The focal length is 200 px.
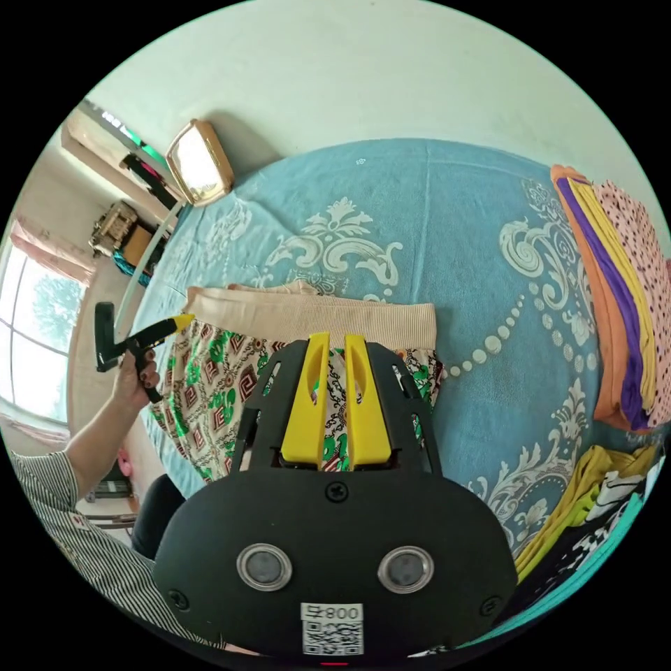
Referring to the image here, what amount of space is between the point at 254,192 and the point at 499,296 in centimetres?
71.1

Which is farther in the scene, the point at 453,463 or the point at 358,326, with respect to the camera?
the point at 358,326

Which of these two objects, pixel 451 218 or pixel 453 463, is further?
pixel 451 218

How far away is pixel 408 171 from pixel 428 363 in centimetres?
38.7

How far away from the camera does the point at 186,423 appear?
34.7 cm

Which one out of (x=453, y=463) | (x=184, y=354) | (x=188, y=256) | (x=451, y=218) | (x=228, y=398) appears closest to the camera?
(x=453, y=463)

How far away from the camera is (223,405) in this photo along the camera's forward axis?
315mm

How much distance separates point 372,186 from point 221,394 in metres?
0.500

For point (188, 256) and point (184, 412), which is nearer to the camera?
point (184, 412)

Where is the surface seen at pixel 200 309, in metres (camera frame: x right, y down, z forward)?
(-0.333, -0.081, 0.420)

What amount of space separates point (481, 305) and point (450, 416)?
0.463 feet

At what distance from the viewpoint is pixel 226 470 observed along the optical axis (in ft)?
0.912

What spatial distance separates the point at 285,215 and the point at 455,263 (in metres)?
0.377

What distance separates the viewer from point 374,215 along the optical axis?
0.302 metres

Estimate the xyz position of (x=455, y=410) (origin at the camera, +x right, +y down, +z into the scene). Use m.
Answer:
(0.135, 0.077, 0.190)

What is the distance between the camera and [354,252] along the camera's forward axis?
0.299 m

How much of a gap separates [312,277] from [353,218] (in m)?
0.137

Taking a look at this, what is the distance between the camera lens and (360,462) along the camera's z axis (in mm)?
59

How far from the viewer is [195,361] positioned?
0.380 m

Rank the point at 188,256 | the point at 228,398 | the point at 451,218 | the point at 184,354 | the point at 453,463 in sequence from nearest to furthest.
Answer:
the point at 453,463 → the point at 451,218 → the point at 228,398 → the point at 184,354 → the point at 188,256

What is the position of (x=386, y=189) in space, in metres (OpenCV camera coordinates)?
(0.099, -0.291, 0.306)

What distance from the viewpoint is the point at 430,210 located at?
0.263 meters

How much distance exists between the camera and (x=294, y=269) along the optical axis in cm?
34.0
